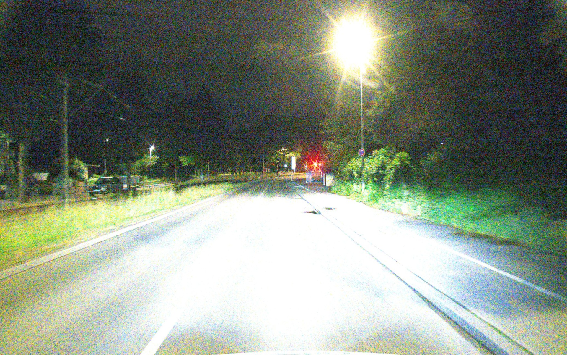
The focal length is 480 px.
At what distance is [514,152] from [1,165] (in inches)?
2062

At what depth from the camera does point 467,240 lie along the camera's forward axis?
9.98 meters

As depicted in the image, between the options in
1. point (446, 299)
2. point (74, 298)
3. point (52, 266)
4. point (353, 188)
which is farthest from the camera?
point (353, 188)

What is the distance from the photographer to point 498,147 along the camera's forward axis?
13.1 m

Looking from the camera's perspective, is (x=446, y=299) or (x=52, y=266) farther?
(x=52, y=266)

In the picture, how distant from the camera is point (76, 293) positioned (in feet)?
20.8

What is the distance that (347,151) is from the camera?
126 ft

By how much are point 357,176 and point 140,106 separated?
88.7ft

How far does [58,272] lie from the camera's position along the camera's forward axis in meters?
7.69

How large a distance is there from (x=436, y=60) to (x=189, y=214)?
431 inches

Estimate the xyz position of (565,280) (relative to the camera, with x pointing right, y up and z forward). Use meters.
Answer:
(3.62, -1.31, 6.23)

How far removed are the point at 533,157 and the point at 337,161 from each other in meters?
26.6

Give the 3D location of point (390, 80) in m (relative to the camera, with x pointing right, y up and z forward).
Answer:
(3.62, 3.18, 16.92)

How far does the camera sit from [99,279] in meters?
7.25

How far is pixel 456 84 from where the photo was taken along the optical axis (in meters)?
15.6

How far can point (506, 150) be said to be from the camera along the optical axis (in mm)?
12971

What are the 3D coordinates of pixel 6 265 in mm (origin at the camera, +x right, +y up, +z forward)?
(-4575, -1402, 7751)

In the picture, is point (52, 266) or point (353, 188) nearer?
point (52, 266)

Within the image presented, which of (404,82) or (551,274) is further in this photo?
(404,82)

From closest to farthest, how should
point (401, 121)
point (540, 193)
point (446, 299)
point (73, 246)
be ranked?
1. point (446, 299)
2. point (73, 246)
3. point (540, 193)
4. point (401, 121)

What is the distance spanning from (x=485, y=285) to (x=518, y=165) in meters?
7.75

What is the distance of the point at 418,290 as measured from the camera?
6438 mm

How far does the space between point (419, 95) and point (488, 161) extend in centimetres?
715
